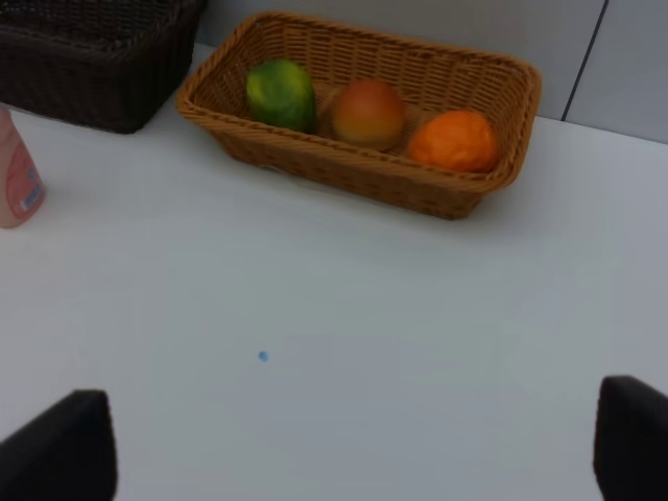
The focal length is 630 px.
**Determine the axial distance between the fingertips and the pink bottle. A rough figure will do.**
38 centimetres

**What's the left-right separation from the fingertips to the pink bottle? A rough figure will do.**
23 centimetres to the left

